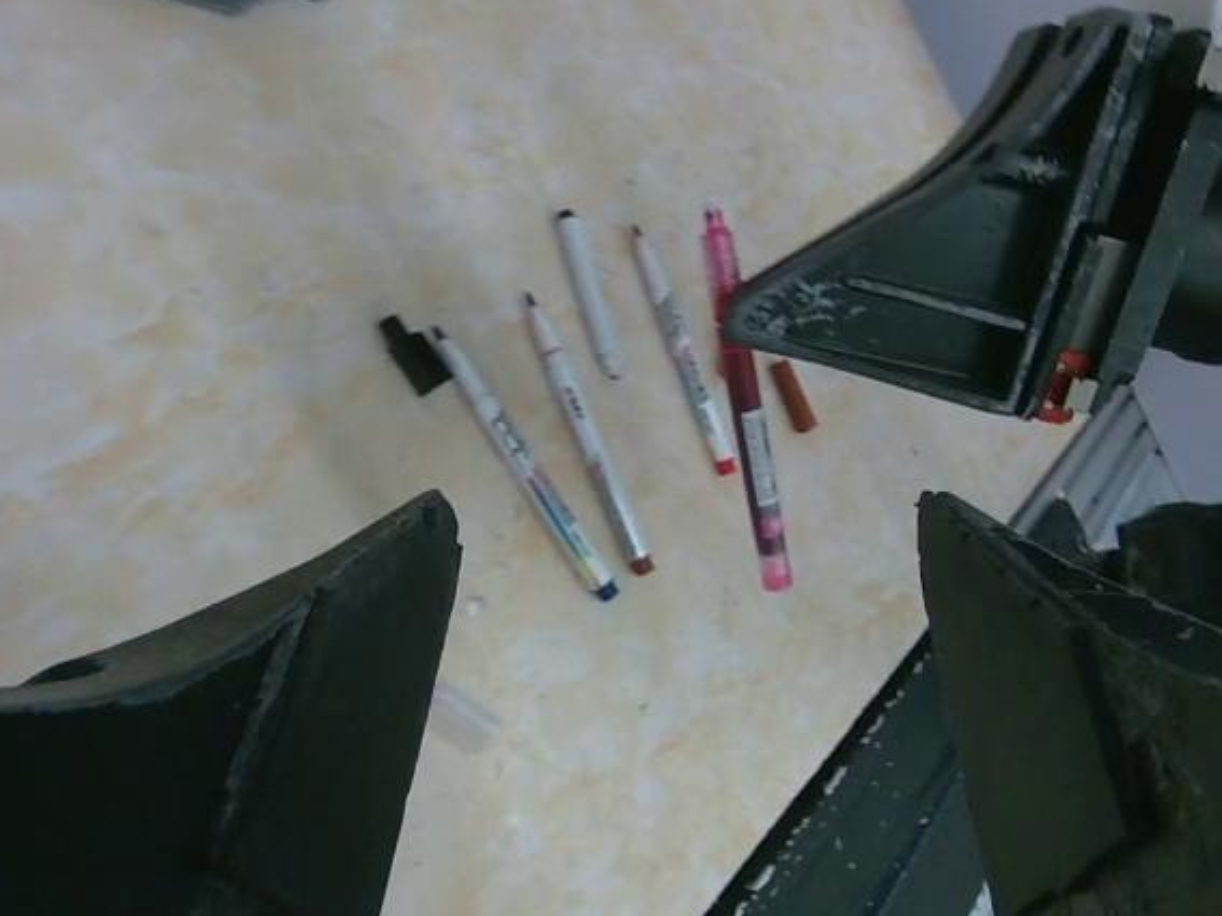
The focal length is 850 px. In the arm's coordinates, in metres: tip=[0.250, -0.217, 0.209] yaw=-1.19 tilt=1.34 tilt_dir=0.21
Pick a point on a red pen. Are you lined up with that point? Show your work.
Red pen: at (723, 266)
Spot straight below the gripper: (362, 643)
Offset right in the picture ~ 0.038 m
Offset up in the picture ~ 0.085 m
Picture right, in the arm's axes = (cos(yaw), sin(yaw)) = (cos(-1.19), sin(-1.19)) = (0.372, -0.928)
Picture up, in the arm's axes = (-sin(yaw), cos(yaw)) = (0.928, 0.372)
Move = offset right * picture right + offset up * picture up = 0.038 * (0.372, -0.928) + 0.085 * (0.928, 0.372) = (0.093, -0.004) m
New position = tip + move = (0.250, -0.217) + (0.093, -0.004) = (0.343, -0.221) m
Distance to move = sqrt(0.093**2 + (-0.004)**2) = 0.093 m
Lined up (within 0.02 m)? 0.093 >= 0.02, so no
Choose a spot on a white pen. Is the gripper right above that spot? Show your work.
White pen: at (593, 572)
Spot straight below the gripper: (362, 643)
Offset right in the picture ~ 0.089 m
Offset up in the picture ~ 0.037 m
Picture right, in the arm's axes = (cos(yaw), sin(yaw)) = (cos(-1.19), sin(-1.19)) = (0.372, -0.928)
Picture up, in the arm's axes = (-sin(yaw), cos(yaw)) = (0.928, 0.372)
Move = offset right * picture right + offset up * picture up = 0.089 * (0.372, -0.928) + 0.037 * (0.928, 0.372) = (0.067, -0.069) m
New position = tip + move = (0.250, -0.217) + (0.067, -0.069) = (0.317, -0.286) m
Distance to move = sqrt(0.067**2 + (-0.069)**2) = 0.096 m
Lined up (within 0.02 m)? 0.096 >= 0.02, so no
